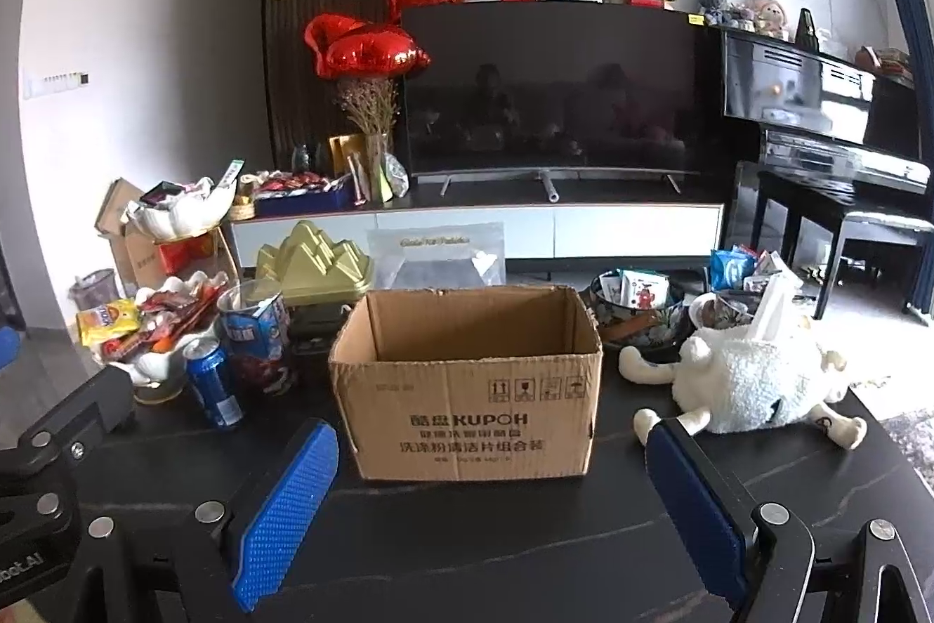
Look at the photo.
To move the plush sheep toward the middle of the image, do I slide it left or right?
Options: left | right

left

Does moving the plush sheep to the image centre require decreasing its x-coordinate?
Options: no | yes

yes

